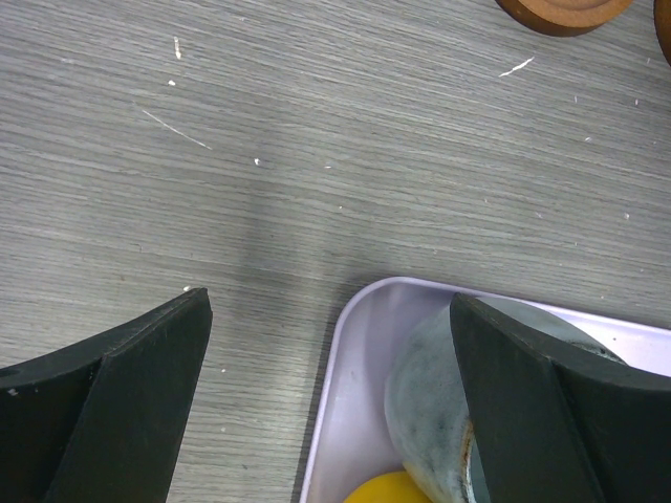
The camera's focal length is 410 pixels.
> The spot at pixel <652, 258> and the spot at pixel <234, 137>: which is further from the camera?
The spot at pixel <652, 258>.
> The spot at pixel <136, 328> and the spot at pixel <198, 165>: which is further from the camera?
The spot at pixel <198, 165>.
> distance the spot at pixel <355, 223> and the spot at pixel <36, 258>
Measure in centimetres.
15.5cm.
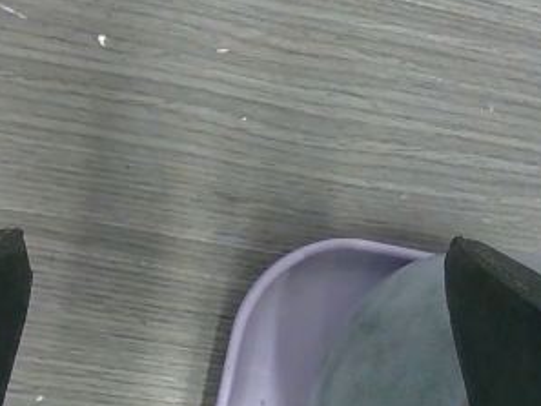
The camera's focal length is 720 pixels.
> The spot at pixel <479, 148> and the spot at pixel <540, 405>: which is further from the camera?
The spot at pixel <479, 148>.
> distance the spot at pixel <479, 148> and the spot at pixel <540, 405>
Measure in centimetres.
14.5cm.
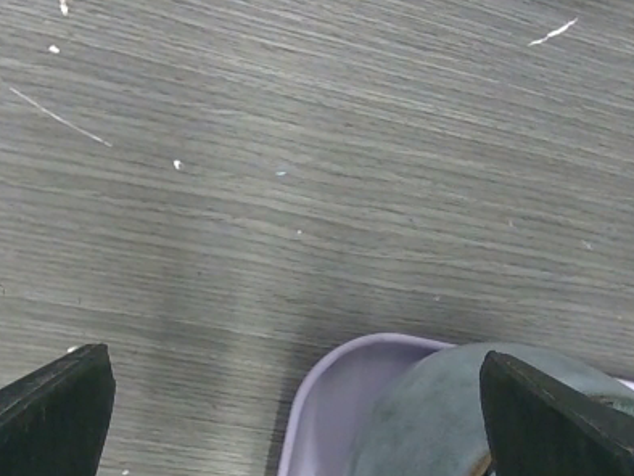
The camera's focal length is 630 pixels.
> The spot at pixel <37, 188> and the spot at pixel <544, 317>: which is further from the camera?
The spot at pixel <544, 317>.
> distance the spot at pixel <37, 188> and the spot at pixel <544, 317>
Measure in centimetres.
19.3cm.
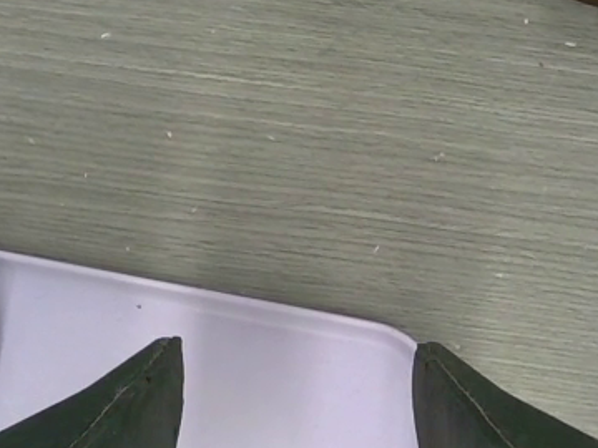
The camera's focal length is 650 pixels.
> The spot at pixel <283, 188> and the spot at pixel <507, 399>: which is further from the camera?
The spot at pixel <283, 188>.
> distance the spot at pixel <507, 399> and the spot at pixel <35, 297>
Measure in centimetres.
22.7cm.
